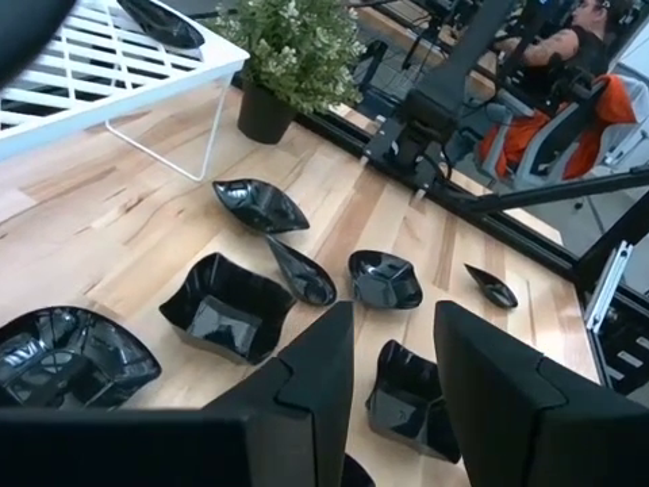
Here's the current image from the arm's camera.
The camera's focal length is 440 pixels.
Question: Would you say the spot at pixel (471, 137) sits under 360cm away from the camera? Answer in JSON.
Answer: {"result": true}

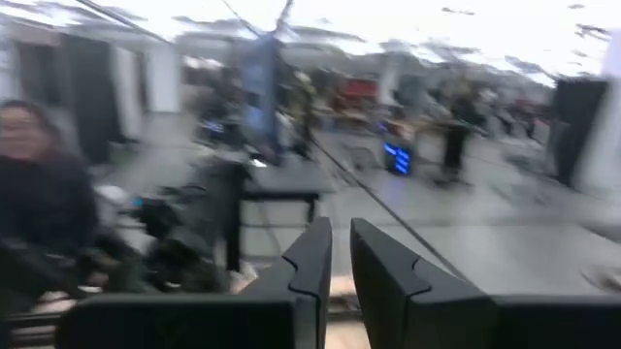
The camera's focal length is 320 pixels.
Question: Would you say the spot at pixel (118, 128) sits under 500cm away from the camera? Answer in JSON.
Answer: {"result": true}

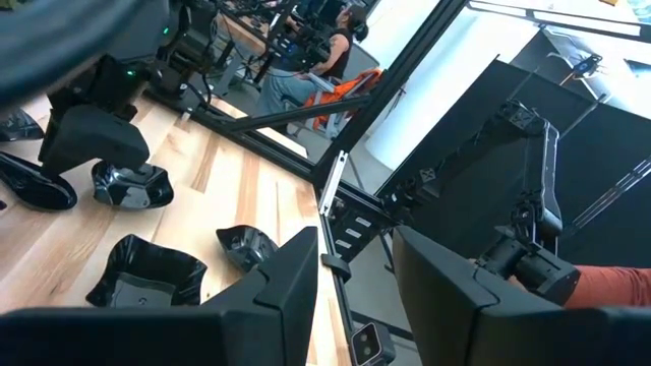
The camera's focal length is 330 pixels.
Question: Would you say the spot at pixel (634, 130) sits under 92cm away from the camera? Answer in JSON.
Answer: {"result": false}

